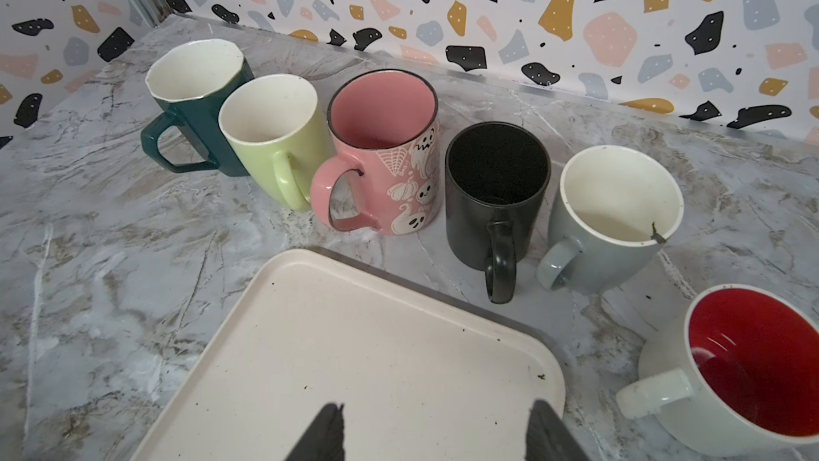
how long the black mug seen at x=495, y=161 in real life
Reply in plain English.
The longest measurement of the black mug seen at x=495, y=161 is around 12.0 centimeters.
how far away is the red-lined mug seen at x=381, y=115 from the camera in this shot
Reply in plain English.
Looking through the camera, the red-lined mug seen at x=381, y=115 is about 34.4 centimeters away.
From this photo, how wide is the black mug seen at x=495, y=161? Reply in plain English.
The physical width of the black mug seen at x=495, y=161 comes out to 7.0 centimeters.
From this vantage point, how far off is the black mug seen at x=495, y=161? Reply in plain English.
In camera coordinates, the black mug seen at x=495, y=161 has a depth of 33.6 centimeters.
